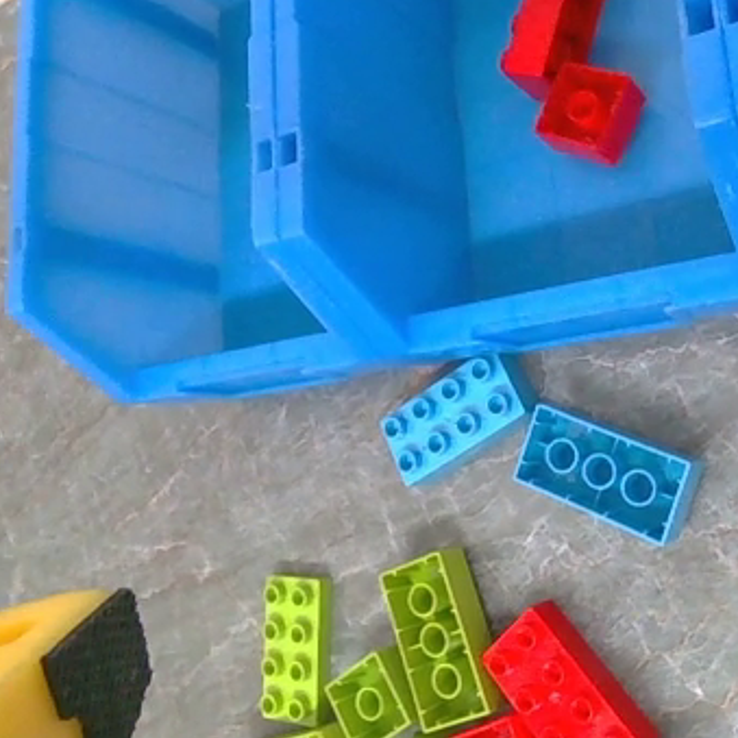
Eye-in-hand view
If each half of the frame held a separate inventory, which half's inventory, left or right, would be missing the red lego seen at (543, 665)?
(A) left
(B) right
A
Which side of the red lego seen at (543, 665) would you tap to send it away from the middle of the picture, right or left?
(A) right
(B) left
B
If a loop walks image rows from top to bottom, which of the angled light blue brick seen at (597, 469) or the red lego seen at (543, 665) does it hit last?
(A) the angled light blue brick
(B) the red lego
B
